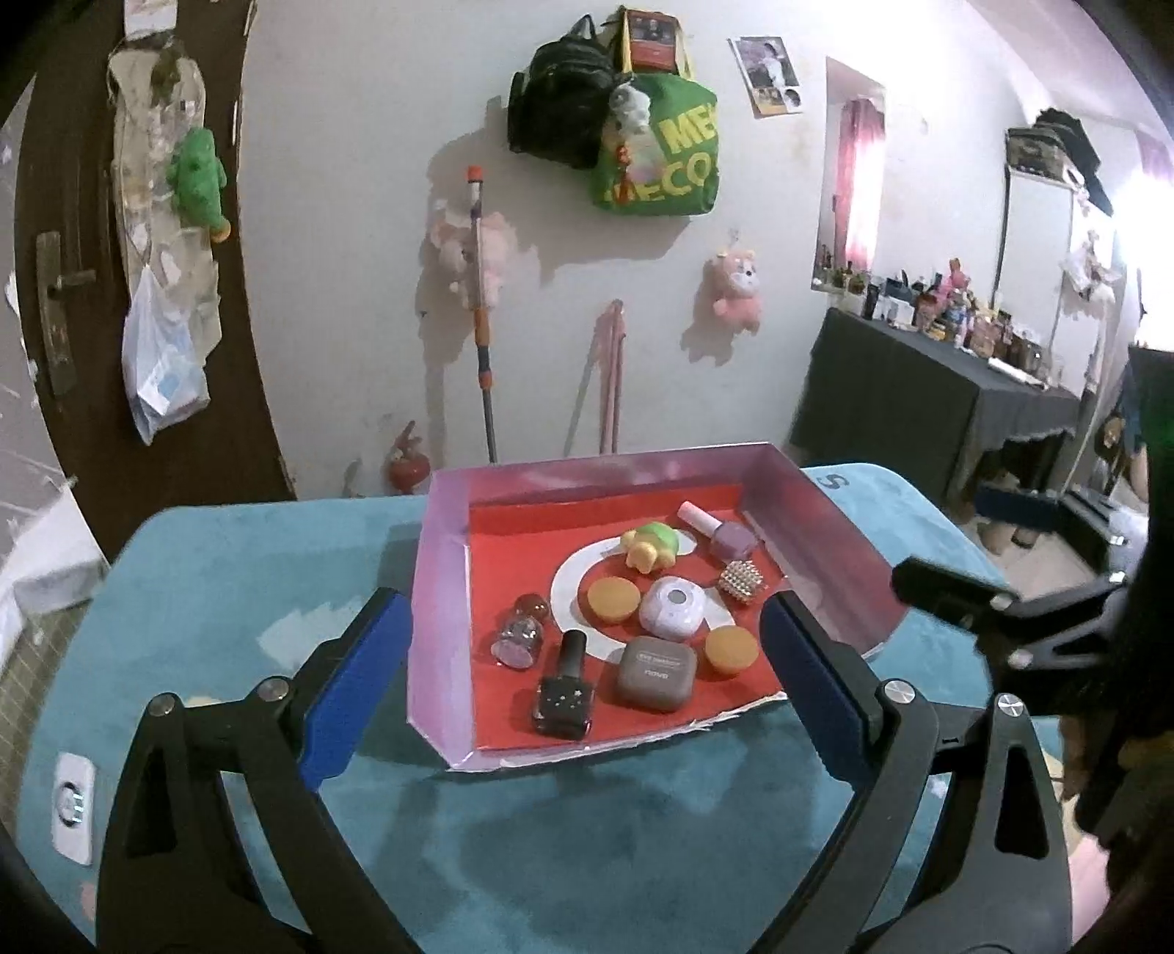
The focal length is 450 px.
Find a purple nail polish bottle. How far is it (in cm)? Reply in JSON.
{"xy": [716, 534], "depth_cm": 36.7}
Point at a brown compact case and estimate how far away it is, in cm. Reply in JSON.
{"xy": [655, 672], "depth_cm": 25.6}
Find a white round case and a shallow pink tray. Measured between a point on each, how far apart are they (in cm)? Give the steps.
White round case: pixel (672, 606), depth ≈ 29.8 cm
Shallow pink tray: pixel (441, 588), depth ≈ 29.8 cm
Difference across the image ≈ 16.1 cm
Depth difference = 29.8 − 29.8 = 0.0 cm
Straight-line distance = √(difference across the image² + depth difference²) = √(16.1² + 0.0²) = 16.1 cm
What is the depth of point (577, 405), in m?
1.376
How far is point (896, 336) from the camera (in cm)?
110.8
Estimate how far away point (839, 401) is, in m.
1.355
